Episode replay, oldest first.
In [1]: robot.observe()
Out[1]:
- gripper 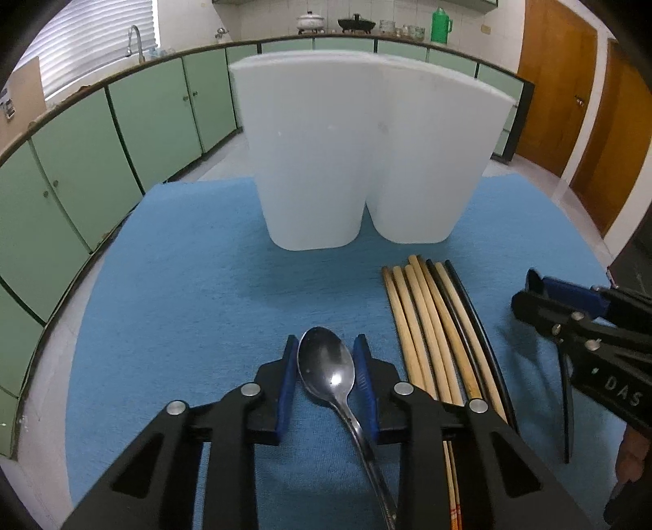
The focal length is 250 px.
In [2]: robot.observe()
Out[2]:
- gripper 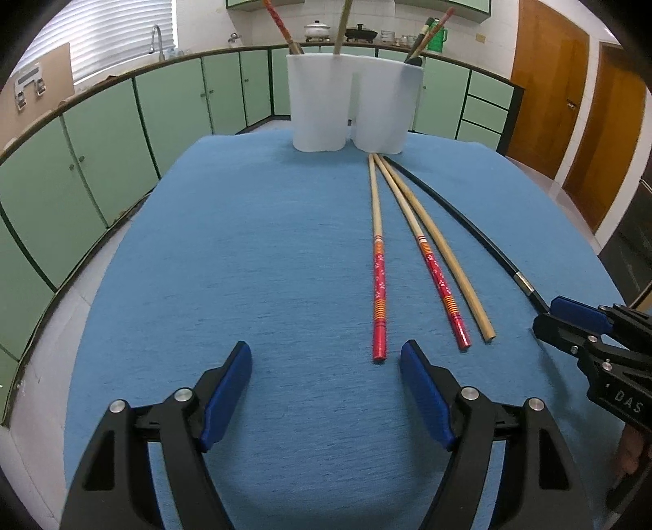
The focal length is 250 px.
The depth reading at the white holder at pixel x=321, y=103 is 21.8 cm.
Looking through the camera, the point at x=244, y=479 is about 7.8 cm away.
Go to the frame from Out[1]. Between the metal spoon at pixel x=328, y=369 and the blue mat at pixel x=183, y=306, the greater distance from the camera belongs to the blue mat.
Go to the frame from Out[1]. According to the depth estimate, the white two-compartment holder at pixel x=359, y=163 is 11.3 cm from the camera.
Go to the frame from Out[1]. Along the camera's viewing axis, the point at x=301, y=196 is 12.2 cm out.
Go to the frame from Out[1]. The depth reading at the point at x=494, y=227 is 20.0 cm.
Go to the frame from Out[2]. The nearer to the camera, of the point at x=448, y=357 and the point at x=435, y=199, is the point at x=448, y=357.
